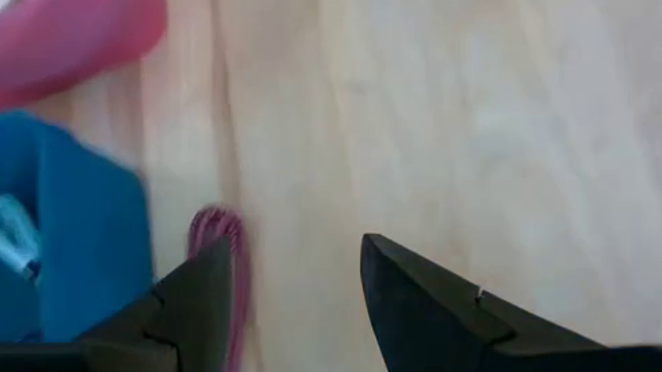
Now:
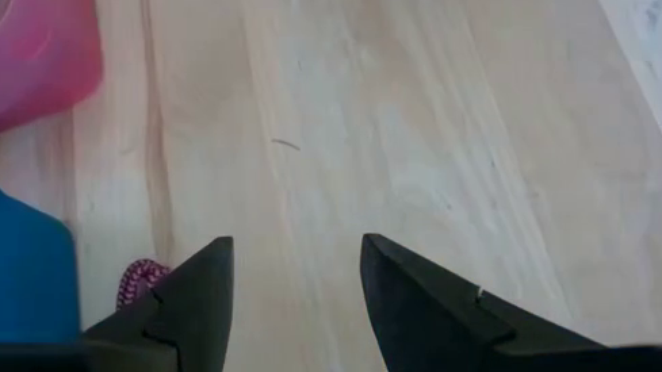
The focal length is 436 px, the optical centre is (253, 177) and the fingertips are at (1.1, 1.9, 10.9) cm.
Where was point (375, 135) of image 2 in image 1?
[457, 74]
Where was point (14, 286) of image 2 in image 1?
[91, 229]
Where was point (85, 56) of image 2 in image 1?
[149, 4]
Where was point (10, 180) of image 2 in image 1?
[84, 128]
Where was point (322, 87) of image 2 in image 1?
[398, 23]
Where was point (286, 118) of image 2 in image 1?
[356, 60]
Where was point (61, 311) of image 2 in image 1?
[135, 257]
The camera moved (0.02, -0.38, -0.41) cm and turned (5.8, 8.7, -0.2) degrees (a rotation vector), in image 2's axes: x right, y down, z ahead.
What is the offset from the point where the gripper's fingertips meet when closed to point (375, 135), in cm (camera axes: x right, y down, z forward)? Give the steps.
Match in image 1: (457, 74)
Lens distortion: small
Without the rotation = (457, 74) rotated by (-5.8, -8.7, 0.2) degrees = (379, 125)
Disparity in y = 125 - 135 = -10 px
Pixels from centre = 125 - 177 = -52 px
Depth = (focal length * move down - pixels from centre * move ahead) / disparity = (436 * (-0.38) - (-52) * (-0.41)) / (-10) = (-165.68 - 21.32) / (-10) = -187 / (-10) = 18.7 cm
Right of the camera = (x - centre x) * depth / focal length = (375 - 253) * 18.7 / 436 = 5.2 cm
Down from the camera = (y - centre y) * depth / focal length = (135 - 177) * 18.7 / 436 = -1.8 cm
Offset = (right, down, depth) - fingertips = (5.2, -1.8, 18.7) - (1.1, 1.9, 10.9) = (4.1, -3.7, 7.8) cm
Between the fingers? no
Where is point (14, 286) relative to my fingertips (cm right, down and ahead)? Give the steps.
Match in image 1: (91, 229)
Lens distortion: small
Without the rotation = (91, 229) rotated by (-5.8, -8.7, 0.2) degrees = (6, 279)
Disparity in x = 6 - 14 = -8 px, too small to triangulate
Depth by eye: about 16.0 cm
Right of the camera = (x - centre x) * depth / focal length = (14 - 253) * 16.0 / 436 = -8.8 cm
Down from the camera = (y - centre y) * depth / focal length = (286 - 177) * 16.0 / 436 = 4.0 cm
Offset = (right, down, depth) - fingertips = (-8.8, 4.0, 16.0) - (1.1, 1.9, 10.9) = (-9.9, 2.1, 5.1) cm
Between the fingers? no
